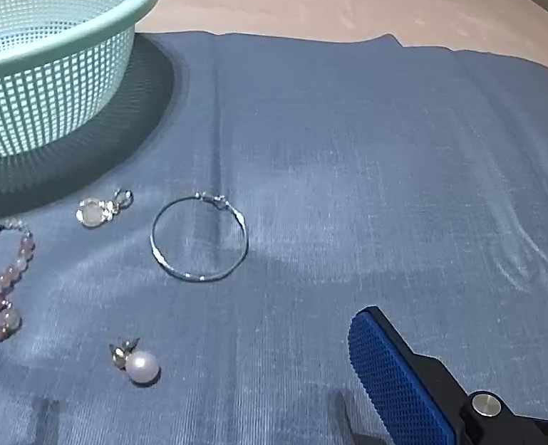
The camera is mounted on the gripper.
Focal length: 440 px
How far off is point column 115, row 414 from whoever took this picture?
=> around 13.4 cm
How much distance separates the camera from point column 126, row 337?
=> around 15.5 cm
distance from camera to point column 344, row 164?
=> around 22.8 cm
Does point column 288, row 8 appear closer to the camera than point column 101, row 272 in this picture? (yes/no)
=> no
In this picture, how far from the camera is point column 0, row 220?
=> around 18.2 cm
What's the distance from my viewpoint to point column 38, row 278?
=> around 16.6 cm
